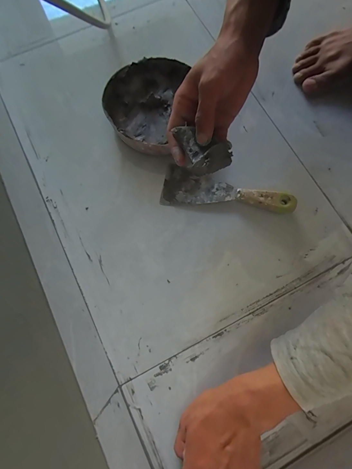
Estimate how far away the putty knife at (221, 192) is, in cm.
38.8
